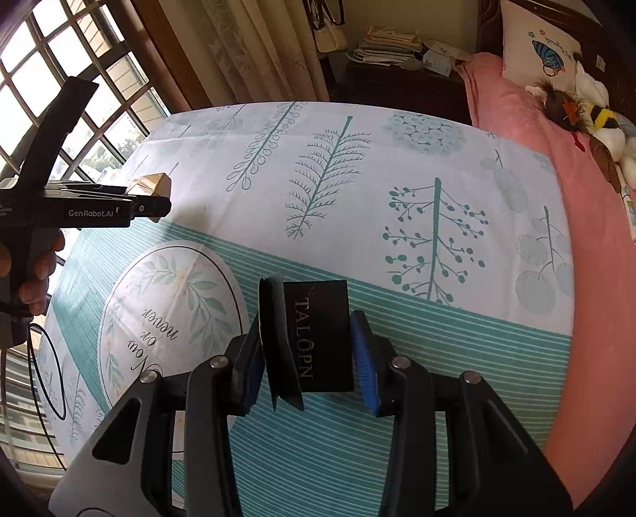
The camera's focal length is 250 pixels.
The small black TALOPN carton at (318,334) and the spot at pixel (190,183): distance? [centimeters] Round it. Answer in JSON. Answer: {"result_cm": 25}
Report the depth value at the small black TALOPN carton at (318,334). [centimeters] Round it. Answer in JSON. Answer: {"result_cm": 11}
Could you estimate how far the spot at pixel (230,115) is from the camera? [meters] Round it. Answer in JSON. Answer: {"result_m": 0.33}
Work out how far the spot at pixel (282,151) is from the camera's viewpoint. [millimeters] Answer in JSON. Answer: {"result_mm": 252}
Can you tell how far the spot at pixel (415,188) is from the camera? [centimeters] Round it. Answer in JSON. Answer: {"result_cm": 19}
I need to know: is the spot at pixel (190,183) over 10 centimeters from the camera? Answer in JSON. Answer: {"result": true}
